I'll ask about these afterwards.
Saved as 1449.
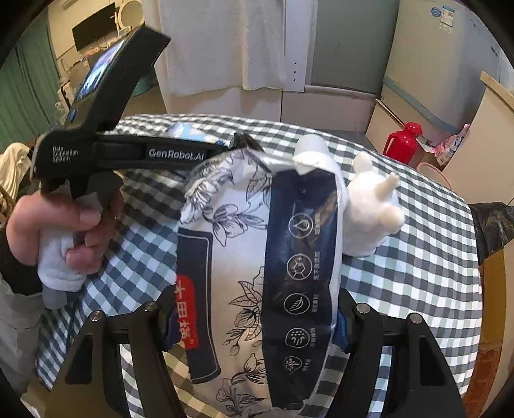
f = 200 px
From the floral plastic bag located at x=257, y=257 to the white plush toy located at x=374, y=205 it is 7.4 cm.
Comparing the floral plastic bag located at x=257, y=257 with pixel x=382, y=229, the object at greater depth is pixel x=382, y=229.
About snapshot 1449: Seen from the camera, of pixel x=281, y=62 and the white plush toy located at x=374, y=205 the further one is pixel x=281, y=62.
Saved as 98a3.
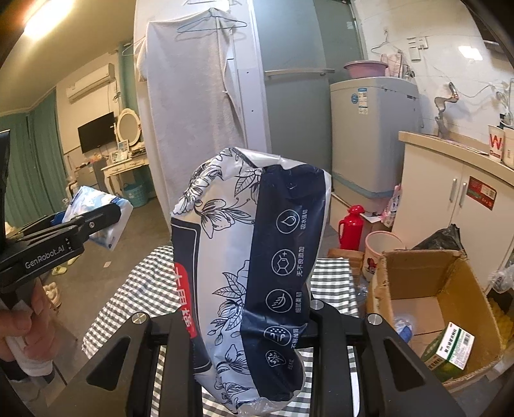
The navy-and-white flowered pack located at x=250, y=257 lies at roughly 7.0 cm from the camera.
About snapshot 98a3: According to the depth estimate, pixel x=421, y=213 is 71.7 cm from the camera.
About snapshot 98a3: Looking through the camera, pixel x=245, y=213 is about 7.0 cm away.
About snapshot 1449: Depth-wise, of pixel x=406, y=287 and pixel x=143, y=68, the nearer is pixel x=143, y=68.
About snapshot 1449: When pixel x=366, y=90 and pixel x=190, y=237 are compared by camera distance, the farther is pixel x=366, y=90.
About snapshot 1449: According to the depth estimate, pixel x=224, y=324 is 6.6 cm from the camera.
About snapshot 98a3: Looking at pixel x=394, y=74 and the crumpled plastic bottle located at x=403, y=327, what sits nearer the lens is the crumpled plastic bottle located at x=403, y=327.
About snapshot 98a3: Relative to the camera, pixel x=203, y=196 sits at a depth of 6.9 cm.
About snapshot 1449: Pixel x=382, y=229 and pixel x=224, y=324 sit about 9.5 cm from each other.
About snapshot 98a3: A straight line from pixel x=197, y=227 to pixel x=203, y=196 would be 1.2 cm long.
